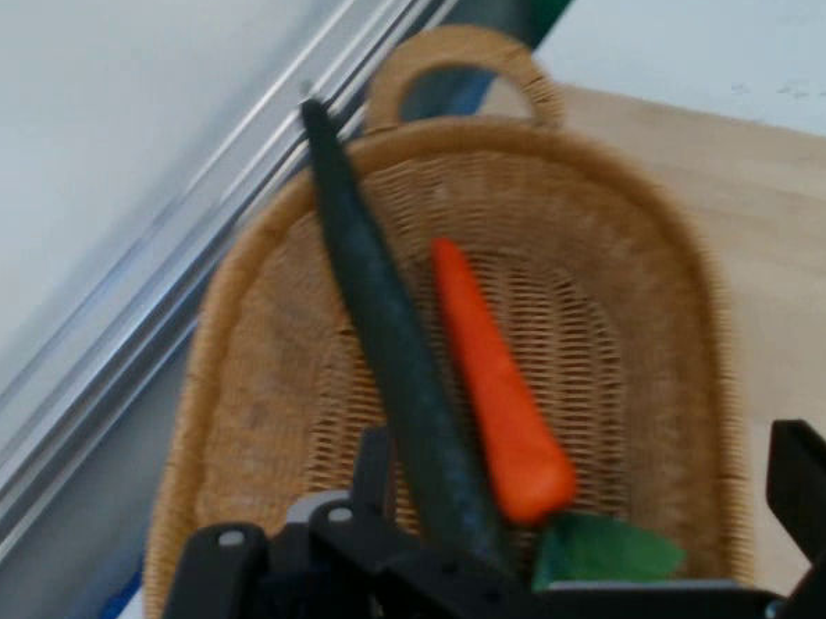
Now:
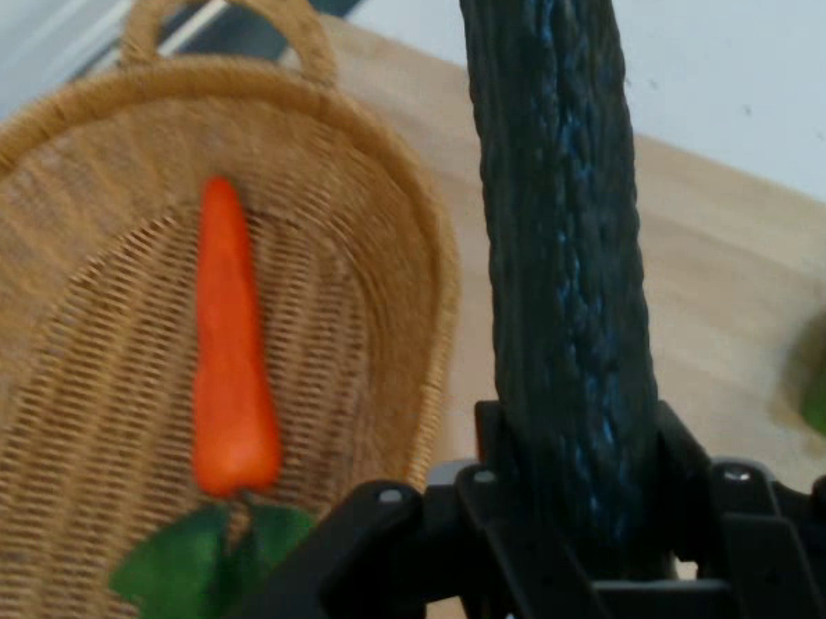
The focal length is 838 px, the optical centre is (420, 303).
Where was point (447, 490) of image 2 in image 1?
on the gripper
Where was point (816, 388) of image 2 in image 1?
out of view
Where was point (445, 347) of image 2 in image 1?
[729, 342]
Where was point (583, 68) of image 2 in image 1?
out of view
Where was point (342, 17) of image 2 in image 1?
hidden
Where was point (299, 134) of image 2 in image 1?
[527, 175]
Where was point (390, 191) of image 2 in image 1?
[626, 212]
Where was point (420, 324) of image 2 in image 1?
[685, 328]
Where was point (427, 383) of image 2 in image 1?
[722, 376]
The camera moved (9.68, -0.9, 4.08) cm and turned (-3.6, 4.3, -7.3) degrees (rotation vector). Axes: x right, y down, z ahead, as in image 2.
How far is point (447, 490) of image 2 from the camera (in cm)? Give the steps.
Same point in image 1: it moves with the camera, so can't triangulate
Depth by eye ≈ 14.4 cm
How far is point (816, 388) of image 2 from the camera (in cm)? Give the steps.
Same point in image 1: out of view, so can't triangulate
Depth by eye ≈ 38.0 cm
